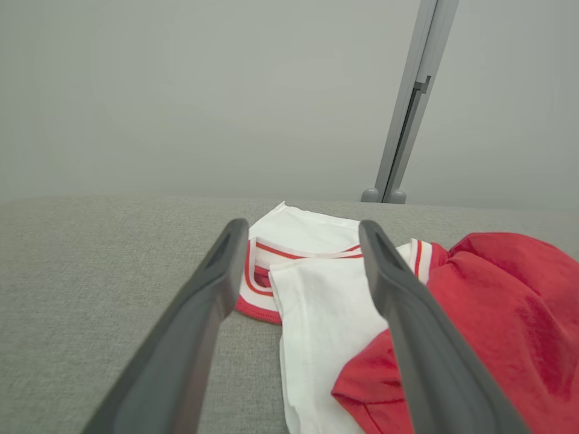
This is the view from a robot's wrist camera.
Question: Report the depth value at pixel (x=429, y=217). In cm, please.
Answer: 36.6 cm

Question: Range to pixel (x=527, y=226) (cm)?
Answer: 36.2 cm

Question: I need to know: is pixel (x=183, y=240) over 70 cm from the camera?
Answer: no

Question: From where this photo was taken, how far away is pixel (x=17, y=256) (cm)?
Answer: 27.2 cm

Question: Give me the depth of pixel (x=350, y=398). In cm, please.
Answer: 15.7 cm

